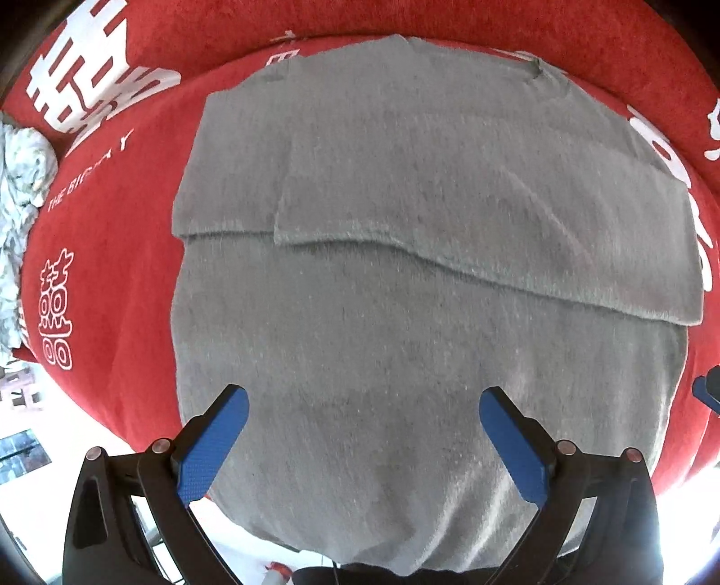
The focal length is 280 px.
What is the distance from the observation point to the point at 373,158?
160 mm

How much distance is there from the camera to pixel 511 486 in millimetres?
141

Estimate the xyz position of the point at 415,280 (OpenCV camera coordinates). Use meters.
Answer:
(0.031, -0.015, 0.159)

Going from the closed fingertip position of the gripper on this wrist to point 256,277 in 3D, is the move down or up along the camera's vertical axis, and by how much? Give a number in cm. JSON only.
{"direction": "up", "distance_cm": 5.3}

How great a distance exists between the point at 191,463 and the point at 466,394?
0.462ft

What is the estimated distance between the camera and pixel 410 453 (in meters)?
0.150

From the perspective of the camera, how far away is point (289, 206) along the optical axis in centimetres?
15.9

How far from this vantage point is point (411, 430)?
5.94 inches

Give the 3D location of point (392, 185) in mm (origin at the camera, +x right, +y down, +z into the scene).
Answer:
(19, -73, 157)

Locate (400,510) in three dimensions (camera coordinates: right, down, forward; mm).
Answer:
(27, 140, 153)

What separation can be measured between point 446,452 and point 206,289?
0.185m

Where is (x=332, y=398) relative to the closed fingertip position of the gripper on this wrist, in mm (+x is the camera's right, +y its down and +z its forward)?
(-16, 19, 26)

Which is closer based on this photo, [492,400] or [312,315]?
[492,400]

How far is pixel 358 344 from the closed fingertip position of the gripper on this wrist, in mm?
29

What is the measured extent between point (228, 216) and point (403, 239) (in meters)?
0.113

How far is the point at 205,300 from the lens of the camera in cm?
16.4

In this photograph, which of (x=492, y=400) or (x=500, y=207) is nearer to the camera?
(x=492, y=400)

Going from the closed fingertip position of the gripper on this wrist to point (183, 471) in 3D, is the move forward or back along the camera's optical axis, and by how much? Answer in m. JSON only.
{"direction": "back", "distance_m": 0.075}

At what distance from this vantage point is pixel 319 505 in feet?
0.531

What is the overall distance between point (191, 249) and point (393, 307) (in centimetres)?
14.3

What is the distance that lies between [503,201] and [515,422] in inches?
5.30

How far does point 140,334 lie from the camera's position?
0.194 meters

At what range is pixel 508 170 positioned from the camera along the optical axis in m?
0.154
